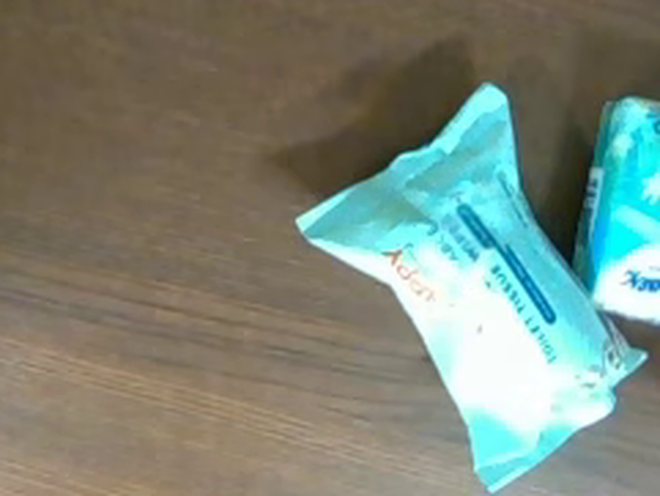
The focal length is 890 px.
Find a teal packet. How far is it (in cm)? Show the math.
Position in the image: (428, 228)
Opposite edges: (398, 157), (590, 424)
Size in the image = sqrt((590 - 398)**2 + (424 - 157)**2) = 329 px
Physical size ~ 11.5 cm
Distance = focal length * physical size / size in the image = 890 * 11.5 / 329 = 31.1 cm
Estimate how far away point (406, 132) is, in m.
0.34
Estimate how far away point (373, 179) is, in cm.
32.3
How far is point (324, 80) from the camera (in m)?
0.34
